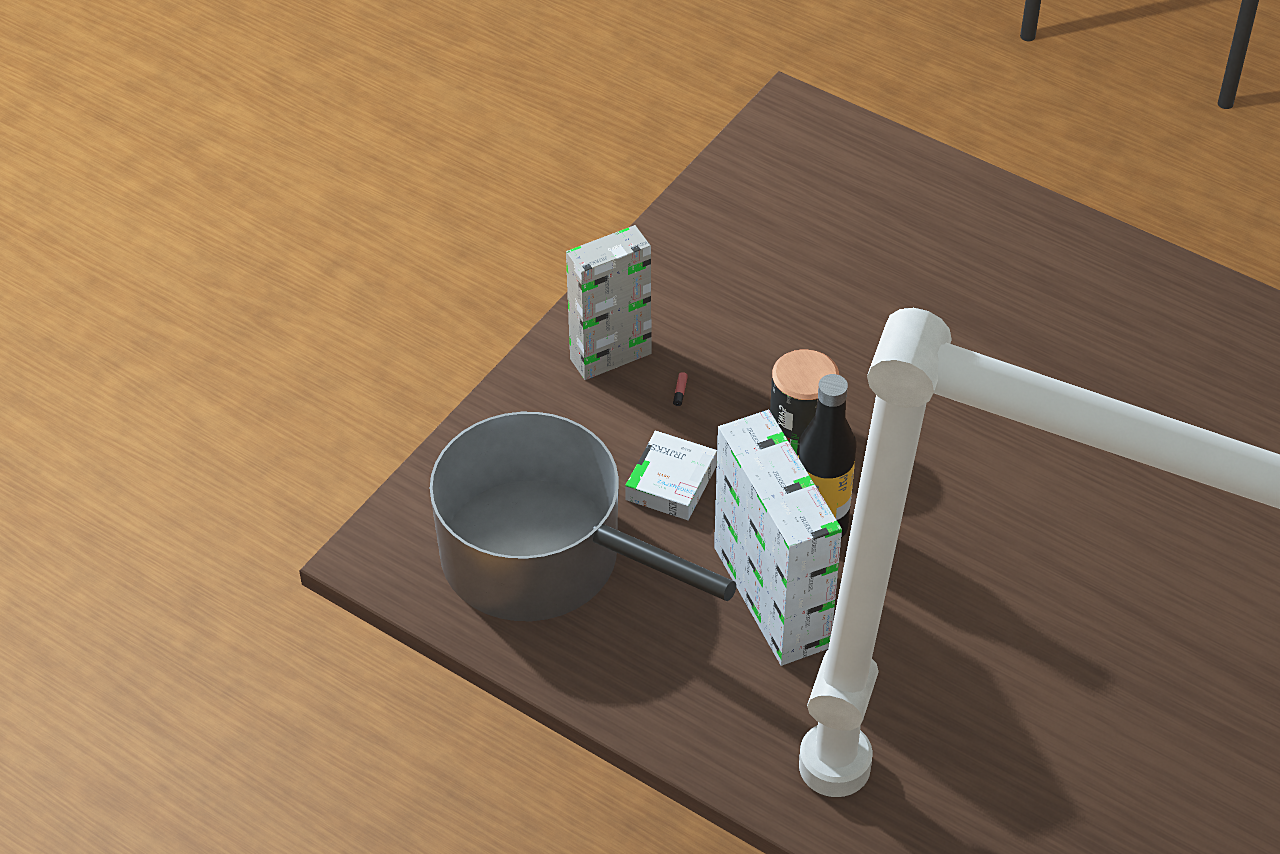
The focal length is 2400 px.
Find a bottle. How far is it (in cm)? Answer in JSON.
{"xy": [831, 448], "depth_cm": 251.4}
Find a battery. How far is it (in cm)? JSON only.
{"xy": [680, 389], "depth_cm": 276.3}
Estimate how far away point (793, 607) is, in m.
2.452
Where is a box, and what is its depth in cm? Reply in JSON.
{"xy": [671, 475], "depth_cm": 265.9}
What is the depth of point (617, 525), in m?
2.595
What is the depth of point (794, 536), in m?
2.376
